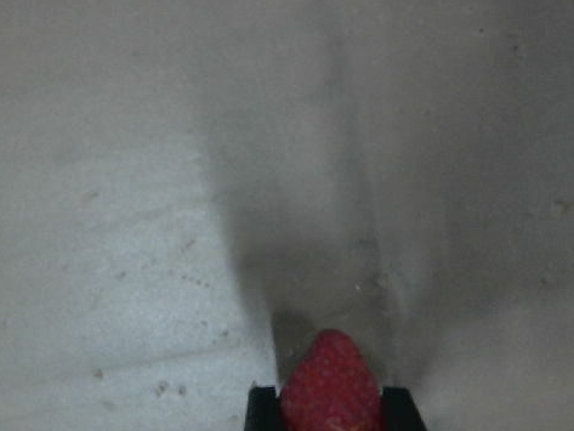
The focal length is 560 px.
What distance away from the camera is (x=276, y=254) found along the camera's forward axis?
0.508ft

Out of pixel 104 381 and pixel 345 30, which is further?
pixel 104 381

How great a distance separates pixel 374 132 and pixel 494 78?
0.108ft

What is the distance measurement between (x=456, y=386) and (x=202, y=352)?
2.92 inches

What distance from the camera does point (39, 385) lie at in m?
0.166

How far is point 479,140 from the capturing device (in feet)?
0.481

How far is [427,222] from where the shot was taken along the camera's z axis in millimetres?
152

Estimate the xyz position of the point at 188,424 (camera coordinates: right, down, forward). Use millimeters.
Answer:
(-29, 62, 167)

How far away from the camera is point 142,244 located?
0.155 metres

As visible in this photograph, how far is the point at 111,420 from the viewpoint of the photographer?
168 mm

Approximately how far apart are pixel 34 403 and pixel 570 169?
166 millimetres

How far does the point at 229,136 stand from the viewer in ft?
0.486

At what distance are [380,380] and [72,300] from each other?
0.300 ft

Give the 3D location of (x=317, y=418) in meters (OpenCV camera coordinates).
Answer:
(0.008, 0.051, 0.140)

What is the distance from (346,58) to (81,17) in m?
0.068

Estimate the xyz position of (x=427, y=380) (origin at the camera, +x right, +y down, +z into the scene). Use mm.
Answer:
(41, 48, 162)

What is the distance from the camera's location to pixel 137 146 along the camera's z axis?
150 millimetres

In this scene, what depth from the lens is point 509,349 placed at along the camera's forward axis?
0.523 feet

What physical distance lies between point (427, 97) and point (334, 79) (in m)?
0.024

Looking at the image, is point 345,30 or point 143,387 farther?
point 143,387
